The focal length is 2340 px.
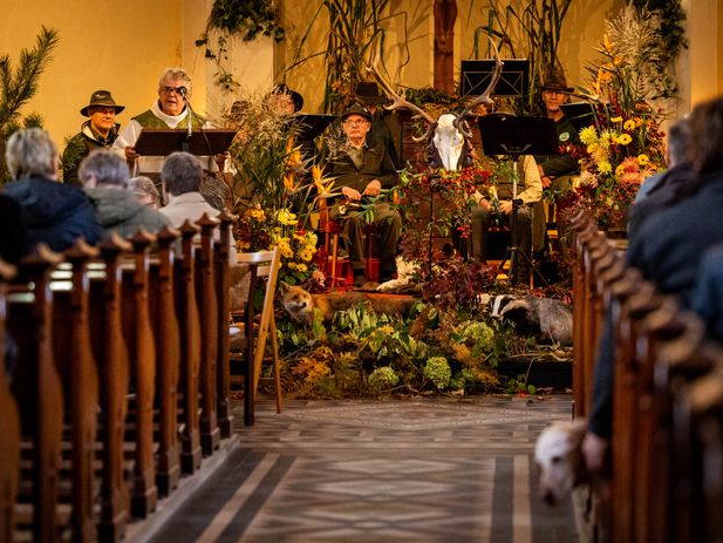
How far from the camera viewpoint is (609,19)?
2067 cm

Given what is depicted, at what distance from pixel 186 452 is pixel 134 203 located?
110 centimetres

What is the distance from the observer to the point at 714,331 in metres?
4.92

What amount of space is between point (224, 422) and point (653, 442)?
5.95m

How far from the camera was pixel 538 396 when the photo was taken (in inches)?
493

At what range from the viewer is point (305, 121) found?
1597cm

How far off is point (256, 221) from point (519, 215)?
3798 mm

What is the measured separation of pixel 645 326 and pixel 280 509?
401cm

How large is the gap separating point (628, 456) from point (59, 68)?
13346 millimetres

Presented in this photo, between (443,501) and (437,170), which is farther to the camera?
(437,170)

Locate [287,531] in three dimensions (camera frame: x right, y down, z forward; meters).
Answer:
(-0.24, 0.83, 7.49)

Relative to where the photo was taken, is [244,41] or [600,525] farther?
[244,41]

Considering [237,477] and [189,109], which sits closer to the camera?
[237,477]

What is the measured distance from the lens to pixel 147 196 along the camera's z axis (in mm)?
11025

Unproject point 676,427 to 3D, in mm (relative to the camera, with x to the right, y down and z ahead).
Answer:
(464, 230, 3452)

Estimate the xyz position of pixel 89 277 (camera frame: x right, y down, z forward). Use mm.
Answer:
(-839, 18, 7232)

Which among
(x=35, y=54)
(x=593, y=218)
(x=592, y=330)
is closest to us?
(x=592, y=330)

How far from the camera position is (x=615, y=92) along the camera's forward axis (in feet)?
49.1

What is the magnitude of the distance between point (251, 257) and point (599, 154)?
3.90 metres

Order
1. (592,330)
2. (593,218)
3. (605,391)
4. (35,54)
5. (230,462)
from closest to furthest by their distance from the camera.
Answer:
(605,391)
(592,330)
(230,462)
(35,54)
(593,218)

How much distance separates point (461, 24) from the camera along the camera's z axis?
69.7 ft

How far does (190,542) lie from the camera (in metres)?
7.20

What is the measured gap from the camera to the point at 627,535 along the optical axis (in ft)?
16.6
